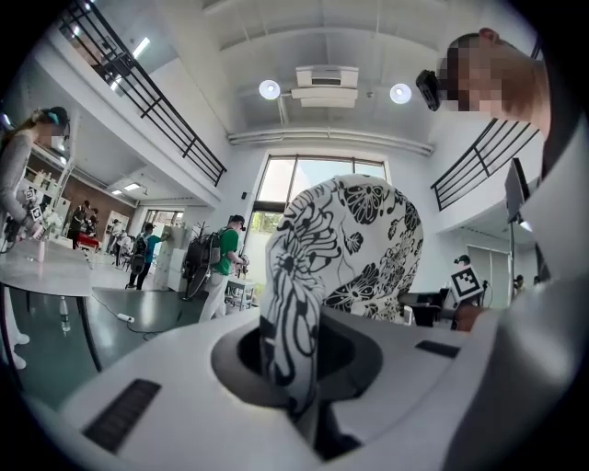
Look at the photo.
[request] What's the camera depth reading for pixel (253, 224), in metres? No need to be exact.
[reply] 3.6 metres
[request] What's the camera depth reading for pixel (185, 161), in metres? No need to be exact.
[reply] 2.3 metres
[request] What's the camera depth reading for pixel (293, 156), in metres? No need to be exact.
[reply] 4.0 metres
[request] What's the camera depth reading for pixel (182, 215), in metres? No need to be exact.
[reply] 3.8 metres
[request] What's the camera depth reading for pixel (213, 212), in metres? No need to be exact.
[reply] 3.5 metres
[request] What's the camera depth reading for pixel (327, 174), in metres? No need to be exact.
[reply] 3.7 metres
